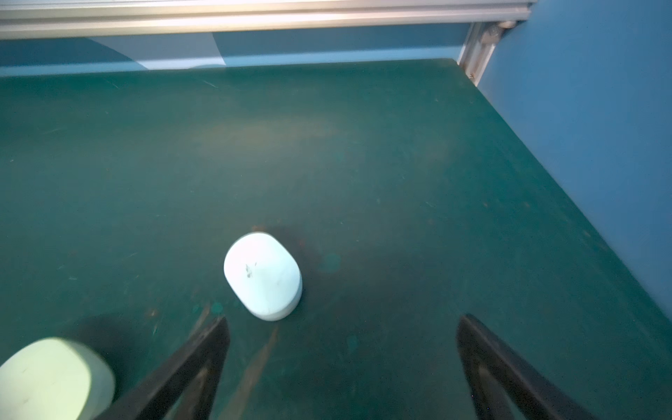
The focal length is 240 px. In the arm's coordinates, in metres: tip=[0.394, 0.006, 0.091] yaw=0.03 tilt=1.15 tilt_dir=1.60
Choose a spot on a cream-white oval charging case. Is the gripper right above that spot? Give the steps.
Cream-white oval charging case: pixel (262, 273)
Spot straight below the gripper: (336, 359)
Offset right in the image: about -0.051 m
Offset up in the image: about 0.042 m
Image right, in the arm's axes = (cos(yaw), sin(yaw)) = (cos(0.03), sin(0.03)) = (1.000, 0.030)
Image up, in the arm's axes = (-sin(yaw), cos(yaw)) = (-0.030, 1.000)
Move = offset right * image right + offset up * image up = -0.051 * (1.000, 0.030) + 0.042 * (-0.030, 1.000) = (-0.052, 0.040) m
Goal = tip + move = (0.394, 0.006) + (-0.052, 0.040) = (0.342, 0.046) m
Length of the move = sqrt((-0.052)^2 + 0.040^2) = 0.066 m
Lined up (within 0.02 m)? 0.066 >= 0.02, so no
